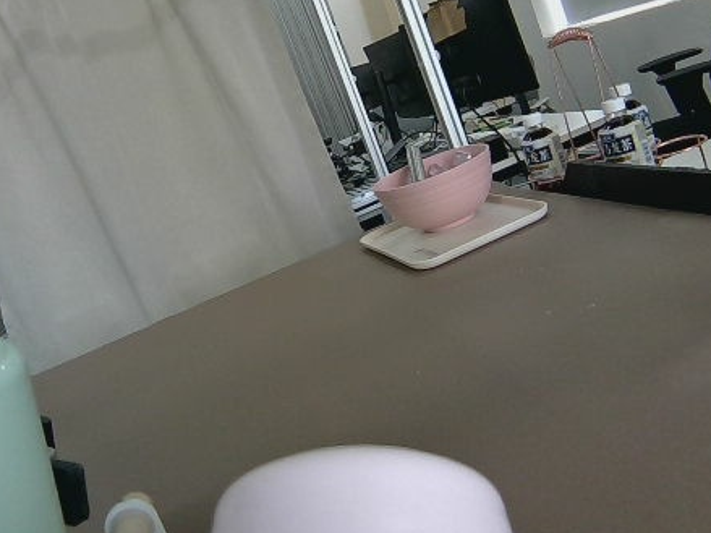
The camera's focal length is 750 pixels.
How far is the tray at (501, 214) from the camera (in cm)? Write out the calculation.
Actual size ≈ 25.2 cm
Edge pixels: (382, 253), (547, 207)
Size in the image = √((547 - 382)² + (253 - 207)²) = 171 px
Distance = focal length · actual size / size in the image = 750 · 25.2 / 171 = 110.5 cm
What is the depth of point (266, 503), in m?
0.131
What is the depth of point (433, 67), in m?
1.381
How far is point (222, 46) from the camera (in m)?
1.903
